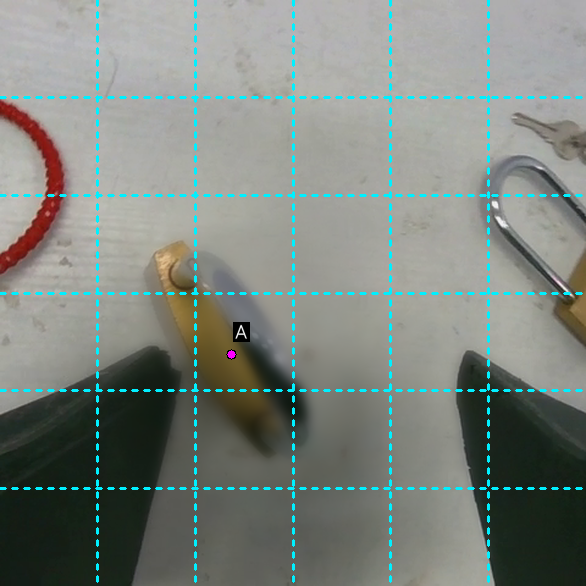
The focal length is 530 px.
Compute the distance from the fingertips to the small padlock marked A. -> Approximately 23 mm.
